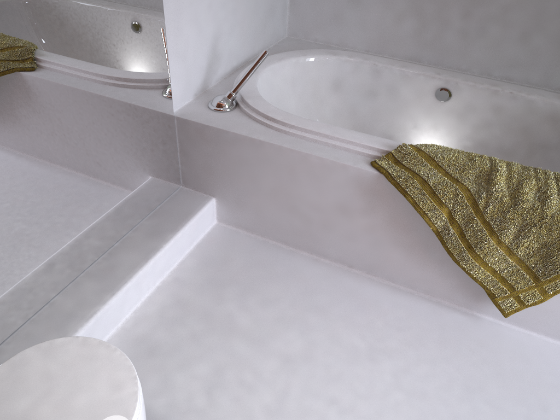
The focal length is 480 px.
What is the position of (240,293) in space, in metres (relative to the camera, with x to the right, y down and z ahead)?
(-0.14, 0.30, 1.74)

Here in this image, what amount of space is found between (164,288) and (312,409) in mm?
679

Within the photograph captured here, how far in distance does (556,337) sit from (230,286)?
1126mm

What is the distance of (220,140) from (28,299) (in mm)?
822

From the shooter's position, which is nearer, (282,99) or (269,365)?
(269,365)

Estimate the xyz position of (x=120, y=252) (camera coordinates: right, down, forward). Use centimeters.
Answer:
(-56, 15, 169)

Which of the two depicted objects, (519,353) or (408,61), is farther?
(408,61)

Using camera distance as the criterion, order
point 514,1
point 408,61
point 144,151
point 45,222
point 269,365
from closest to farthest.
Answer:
point 45,222 < point 269,365 < point 144,151 < point 514,1 < point 408,61

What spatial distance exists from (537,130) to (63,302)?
6.51 ft

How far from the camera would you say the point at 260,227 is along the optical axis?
76.8 inches

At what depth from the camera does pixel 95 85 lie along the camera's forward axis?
1.40 metres

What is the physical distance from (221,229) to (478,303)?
1018mm

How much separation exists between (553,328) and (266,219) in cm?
107

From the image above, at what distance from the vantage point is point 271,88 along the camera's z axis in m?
2.20

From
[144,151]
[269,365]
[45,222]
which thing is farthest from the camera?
[144,151]

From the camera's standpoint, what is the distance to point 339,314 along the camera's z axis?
1.68 metres

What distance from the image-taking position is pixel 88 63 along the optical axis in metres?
1.36

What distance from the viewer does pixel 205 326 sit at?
1.62 m

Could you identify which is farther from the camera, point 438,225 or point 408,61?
point 408,61

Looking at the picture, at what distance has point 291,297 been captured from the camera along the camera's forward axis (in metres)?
1.73

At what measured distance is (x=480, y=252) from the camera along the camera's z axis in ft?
4.93

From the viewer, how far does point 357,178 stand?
5.31 ft

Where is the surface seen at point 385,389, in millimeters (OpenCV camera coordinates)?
(317, 542, 1462)
